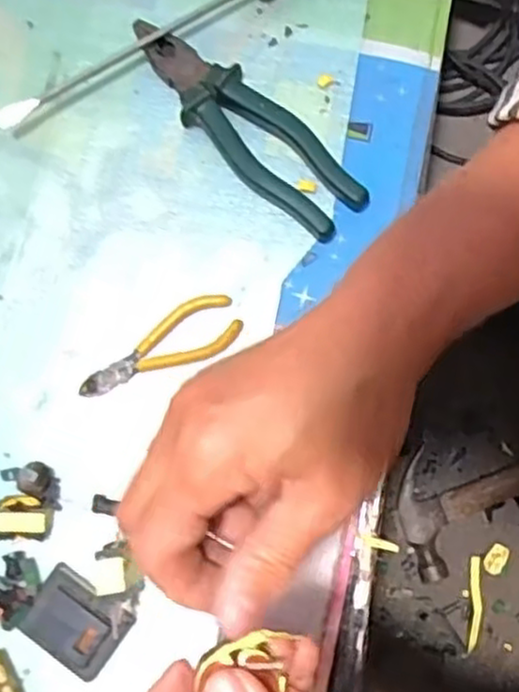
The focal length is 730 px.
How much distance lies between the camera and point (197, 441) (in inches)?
9.61

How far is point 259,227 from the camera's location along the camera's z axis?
1.588 ft

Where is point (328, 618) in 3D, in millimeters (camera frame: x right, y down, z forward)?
(41, 161, 437)

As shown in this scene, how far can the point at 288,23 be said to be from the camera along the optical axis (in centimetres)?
51.0

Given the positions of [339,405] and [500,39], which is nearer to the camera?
[339,405]

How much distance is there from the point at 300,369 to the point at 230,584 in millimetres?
76

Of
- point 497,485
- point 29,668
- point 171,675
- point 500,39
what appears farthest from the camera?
point 500,39

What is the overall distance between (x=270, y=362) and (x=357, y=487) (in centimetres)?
5.2

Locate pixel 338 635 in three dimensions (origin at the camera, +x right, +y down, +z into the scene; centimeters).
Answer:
(4.8, 17.3, 44.1)

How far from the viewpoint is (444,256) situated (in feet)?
0.844

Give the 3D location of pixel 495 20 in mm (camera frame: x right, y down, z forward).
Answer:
(268, -371, 796)

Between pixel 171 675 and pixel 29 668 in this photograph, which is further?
pixel 29 668

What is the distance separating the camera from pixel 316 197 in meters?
0.481

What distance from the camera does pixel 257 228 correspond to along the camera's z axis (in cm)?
48.4

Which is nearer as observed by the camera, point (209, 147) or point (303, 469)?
point (303, 469)

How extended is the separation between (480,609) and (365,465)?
1.773 feet

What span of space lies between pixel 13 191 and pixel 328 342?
322mm

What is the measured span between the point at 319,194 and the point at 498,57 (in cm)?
44.8

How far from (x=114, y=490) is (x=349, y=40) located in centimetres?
34.2

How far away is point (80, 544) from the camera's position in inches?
17.75

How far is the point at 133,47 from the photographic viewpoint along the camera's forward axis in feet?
1.635

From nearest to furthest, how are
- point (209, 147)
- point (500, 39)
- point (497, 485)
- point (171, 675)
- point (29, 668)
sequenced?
point (171, 675), point (29, 668), point (209, 147), point (497, 485), point (500, 39)

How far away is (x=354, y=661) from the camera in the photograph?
0.442 m
